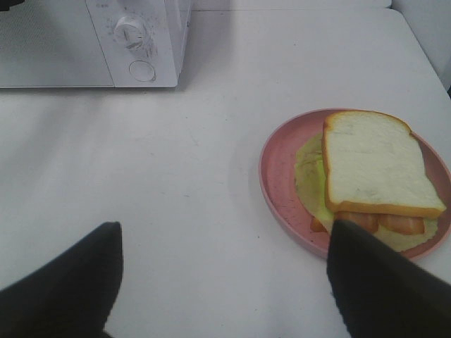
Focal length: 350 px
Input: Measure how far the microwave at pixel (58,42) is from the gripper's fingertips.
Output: Something like 44.4cm.
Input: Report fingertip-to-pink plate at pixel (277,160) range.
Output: Close to 32.9cm.
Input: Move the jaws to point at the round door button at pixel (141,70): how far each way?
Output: About 10.8cm left and 0.8cm up.
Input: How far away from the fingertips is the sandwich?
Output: 28.7cm, roughly.
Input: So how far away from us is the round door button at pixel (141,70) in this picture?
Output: Approximately 49.4cm.
